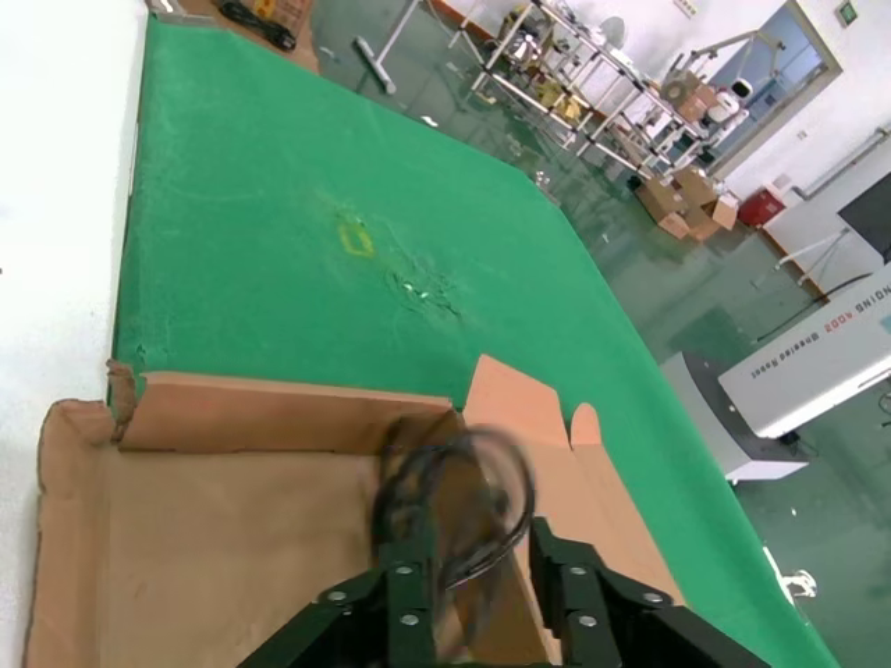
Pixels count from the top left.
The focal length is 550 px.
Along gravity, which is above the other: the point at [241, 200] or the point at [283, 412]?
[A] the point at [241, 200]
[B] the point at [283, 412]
[B] the point at [283, 412]
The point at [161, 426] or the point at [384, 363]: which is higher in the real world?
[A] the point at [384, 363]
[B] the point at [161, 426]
[B] the point at [161, 426]
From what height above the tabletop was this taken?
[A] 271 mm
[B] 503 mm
[A] 271 mm
